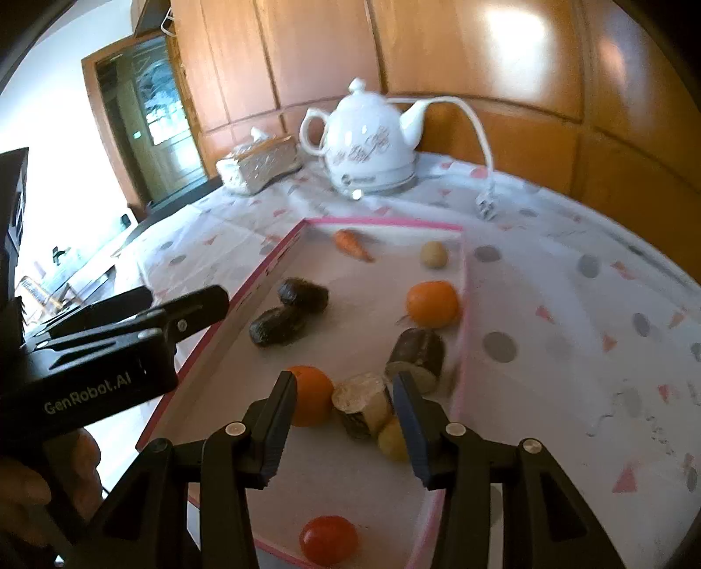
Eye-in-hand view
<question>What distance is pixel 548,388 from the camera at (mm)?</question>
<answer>150 millimeters.</answer>
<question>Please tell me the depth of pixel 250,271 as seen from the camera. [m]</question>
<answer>0.308 meters.</answer>
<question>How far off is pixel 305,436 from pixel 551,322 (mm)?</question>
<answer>224 millimeters.</answer>
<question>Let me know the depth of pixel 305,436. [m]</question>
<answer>0.159 meters.</answer>
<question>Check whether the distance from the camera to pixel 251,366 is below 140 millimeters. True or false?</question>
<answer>False.</answer>
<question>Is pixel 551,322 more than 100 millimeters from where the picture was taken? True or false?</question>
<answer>True.</answer>
